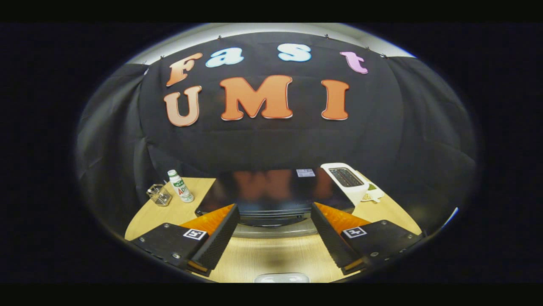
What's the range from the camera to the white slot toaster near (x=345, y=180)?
44.2 centimeters

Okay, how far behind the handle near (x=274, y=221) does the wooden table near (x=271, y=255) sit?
4.3 centimeters

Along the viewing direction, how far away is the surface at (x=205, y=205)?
28.2 centimeters

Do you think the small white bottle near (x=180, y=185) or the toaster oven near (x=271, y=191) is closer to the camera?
The toaster oven

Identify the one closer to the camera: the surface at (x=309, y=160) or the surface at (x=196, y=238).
The surface at (x=196, y=238)

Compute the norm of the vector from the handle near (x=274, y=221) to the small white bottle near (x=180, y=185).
46.9 centimeters

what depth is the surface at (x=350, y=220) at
9.7 centimeters

